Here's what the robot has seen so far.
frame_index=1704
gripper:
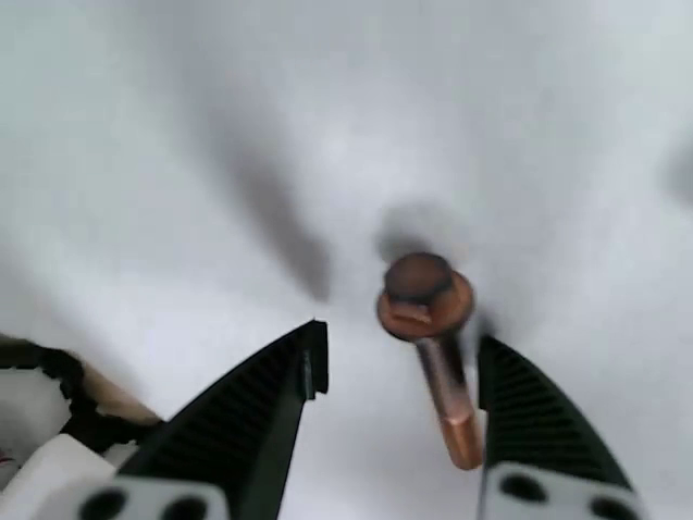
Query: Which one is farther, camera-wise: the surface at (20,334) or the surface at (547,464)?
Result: the surface at (20,334)
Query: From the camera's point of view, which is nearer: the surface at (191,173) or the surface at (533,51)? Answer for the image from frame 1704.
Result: the surface at (533,51)
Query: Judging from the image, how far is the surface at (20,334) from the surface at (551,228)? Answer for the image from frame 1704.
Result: 18.0cm
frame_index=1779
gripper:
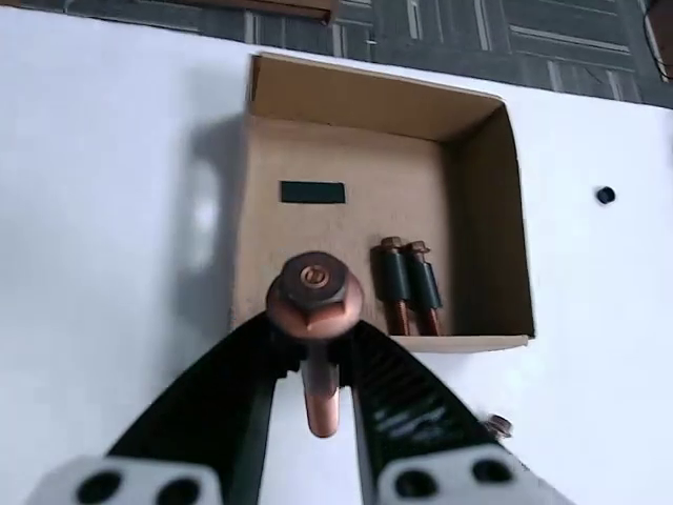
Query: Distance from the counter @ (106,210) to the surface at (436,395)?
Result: 28.3cm
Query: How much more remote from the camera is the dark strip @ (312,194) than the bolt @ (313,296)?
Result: 24.4cm
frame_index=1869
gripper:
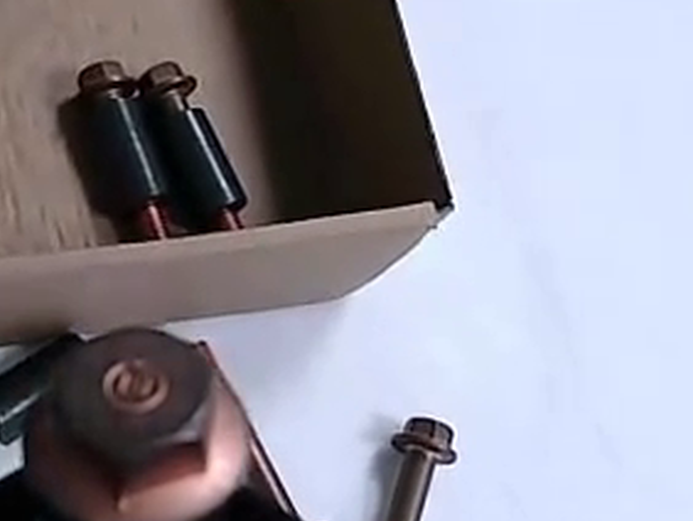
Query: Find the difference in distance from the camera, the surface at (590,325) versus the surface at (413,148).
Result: 6.4cm
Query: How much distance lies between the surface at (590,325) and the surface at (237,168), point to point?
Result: 13.3cm
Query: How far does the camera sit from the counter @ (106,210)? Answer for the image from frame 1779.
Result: 31.5cm
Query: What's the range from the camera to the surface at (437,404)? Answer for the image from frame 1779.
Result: 9.7cm
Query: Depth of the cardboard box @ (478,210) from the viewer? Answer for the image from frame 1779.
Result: 37.2cm
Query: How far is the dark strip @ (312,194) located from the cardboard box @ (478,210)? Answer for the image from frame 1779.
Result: 13.1cm
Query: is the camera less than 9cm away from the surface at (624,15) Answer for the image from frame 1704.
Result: yes
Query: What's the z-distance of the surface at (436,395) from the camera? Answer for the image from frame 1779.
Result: 10.0cm
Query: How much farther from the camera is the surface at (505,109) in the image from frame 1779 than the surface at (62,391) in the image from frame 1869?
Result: 24.1cm
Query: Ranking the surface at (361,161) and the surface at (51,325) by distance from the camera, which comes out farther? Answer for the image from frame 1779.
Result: the surface at (361,161)
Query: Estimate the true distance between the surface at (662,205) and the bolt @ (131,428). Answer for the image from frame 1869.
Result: 34.7cm
